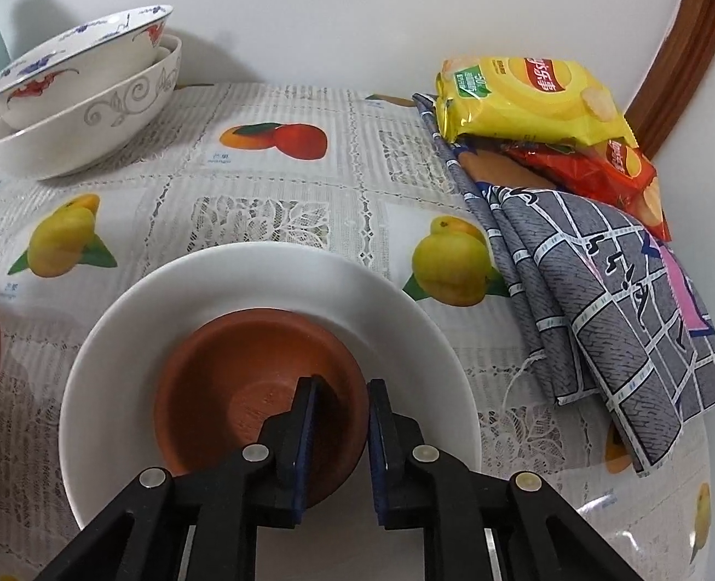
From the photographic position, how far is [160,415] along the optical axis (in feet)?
0.293

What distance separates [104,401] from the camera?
0.075 m

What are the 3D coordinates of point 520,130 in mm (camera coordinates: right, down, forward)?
(134, -131, 230)

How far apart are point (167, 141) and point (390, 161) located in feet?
0.578

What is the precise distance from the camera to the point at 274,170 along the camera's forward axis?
0.212 m

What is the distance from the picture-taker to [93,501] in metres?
0.056

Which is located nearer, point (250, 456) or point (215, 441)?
point (250, 456)

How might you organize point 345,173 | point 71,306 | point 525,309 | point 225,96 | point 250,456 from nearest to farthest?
point 250,456, point 71,306, point 525,309, point 345,173, point 225,96

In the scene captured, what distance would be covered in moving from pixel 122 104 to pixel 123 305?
16.1 cm

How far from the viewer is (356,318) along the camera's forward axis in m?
0.114

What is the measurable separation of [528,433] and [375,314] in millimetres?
111

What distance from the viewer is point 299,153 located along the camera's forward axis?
0.749 feet

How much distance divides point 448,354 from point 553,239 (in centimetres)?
11.2

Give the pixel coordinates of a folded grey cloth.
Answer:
[610, 286]

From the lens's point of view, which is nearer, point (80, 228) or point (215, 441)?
point (215, 441)

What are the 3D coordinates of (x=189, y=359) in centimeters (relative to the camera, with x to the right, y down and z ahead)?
(-5.5, 2.2, 10.0)

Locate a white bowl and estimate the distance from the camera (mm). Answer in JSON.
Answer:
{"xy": [238, 286], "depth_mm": 108}

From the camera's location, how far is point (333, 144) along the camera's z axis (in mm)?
243

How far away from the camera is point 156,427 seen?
0.086 m
